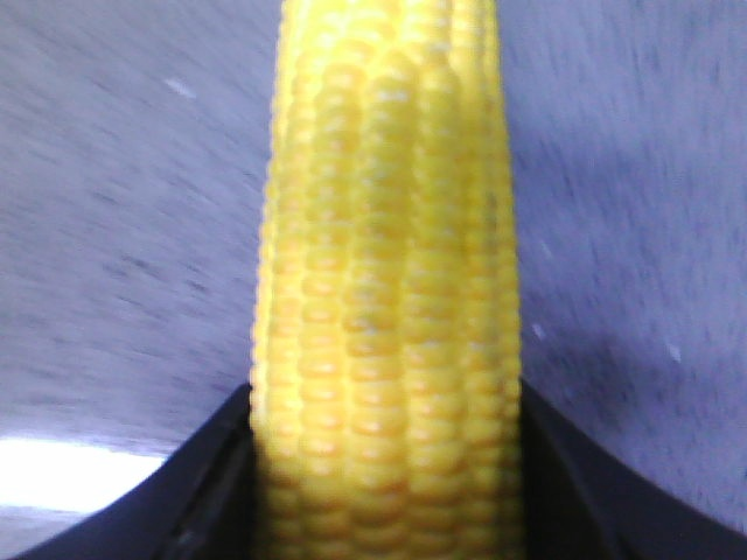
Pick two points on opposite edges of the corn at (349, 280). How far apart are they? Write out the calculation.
True size: about 4.7 cm
Opposite edges: (259, 282), (517, 277)
Size in pixels = sqrt((517 - 259)^2 + (282 - 277)^2) = 258 px
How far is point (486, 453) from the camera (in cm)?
9.4
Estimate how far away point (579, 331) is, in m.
0.20
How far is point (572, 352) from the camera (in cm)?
20.3
